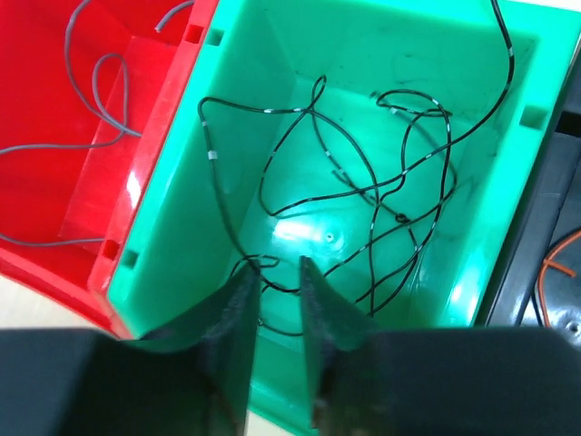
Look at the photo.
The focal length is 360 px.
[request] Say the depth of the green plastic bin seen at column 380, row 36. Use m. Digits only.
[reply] 0.136
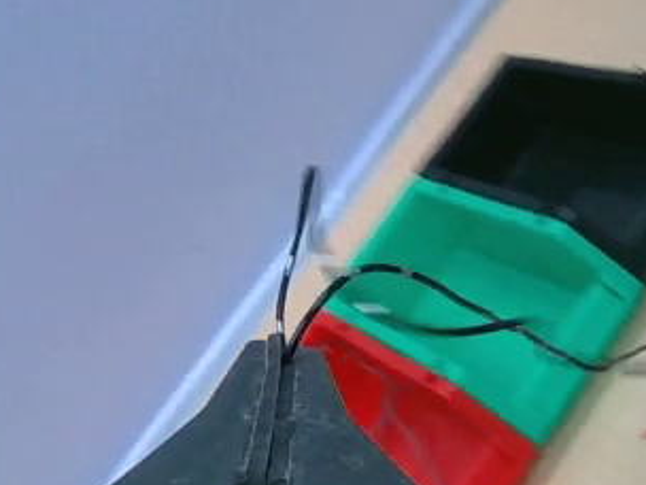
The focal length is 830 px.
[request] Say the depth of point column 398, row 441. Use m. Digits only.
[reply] 0.585
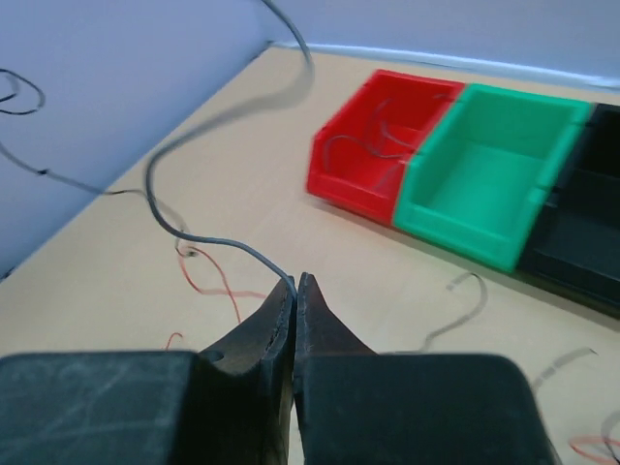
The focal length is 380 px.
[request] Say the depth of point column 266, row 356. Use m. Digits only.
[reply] 0.074
